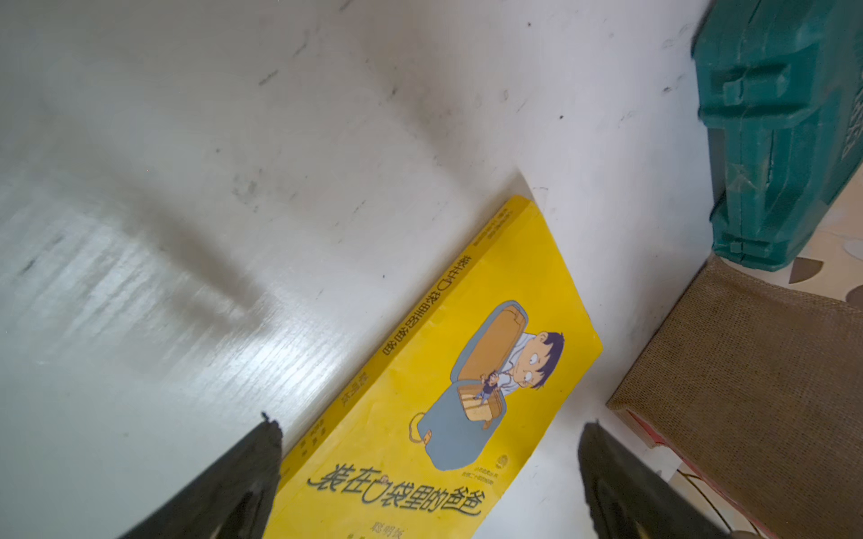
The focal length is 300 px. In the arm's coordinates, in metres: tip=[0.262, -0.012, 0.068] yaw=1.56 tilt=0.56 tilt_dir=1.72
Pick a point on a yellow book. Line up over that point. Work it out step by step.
Yellow book: pixel (409, 459)
Where the gripper would land: (366, 344)
Gap right in the picture: about 0.014 m
Gap up in the picture: about -0.066 m
Picture right, in the arm's axes = (cos(yaw), sin(yaw)) = (cos(1.56), sin(1.56)) = (0.011, 1.000)
Picture up, in the arm's axes = (-sin(yaw), cos(yaw)) = (-1.000, 0.011)
Move = gap right * picture right + gap up * picture up = 0.014 * (0.011, 1.000) + (-0.066) * (-1.000, 0.011) = (0.066, 0.013) m
Target = tip + move = (0.262, -0.012) + (0.066, 0.013) = (0.328, 0.001) m
Distance to move = sqrt(0.066^2 + 0.013^2) = 0.067 m
Lined up already (within 0.02 m)? 0.067 >= 0.02, so no
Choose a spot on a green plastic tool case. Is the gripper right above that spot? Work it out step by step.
Green plastic tool case: pixel (777, 53)
Where the gripper would land: (366, 344)
Gap right in the picture: about 0.222 m
Gap up in the picture: about 0.123 m
Picture right, in the arm's axes = (cos(yaw), sin(yaw)) = (cos(1.56), sin(1.56)) = (0.011, 1.000)
Picture up, in the arm's axes = (-sin(yaw), cos(yaw)) = (-1.000, 0.011)
Move = gap right * picture right + gap up * picture up = 0.222 * (0.011, 1.000) + 0.123 * (-1.000, 0.011) = (-0.121, 0.223) m
Target = tip + move = (0.262, -0.012) + (-0.121, 0.223) = (0.141, 0.211) m
Distance to move = sqrt((-0.121)^2 + 0.223^2) = 0.254 m
Lined up (within 0.02 m)? 0.254 >= 0.02, so no
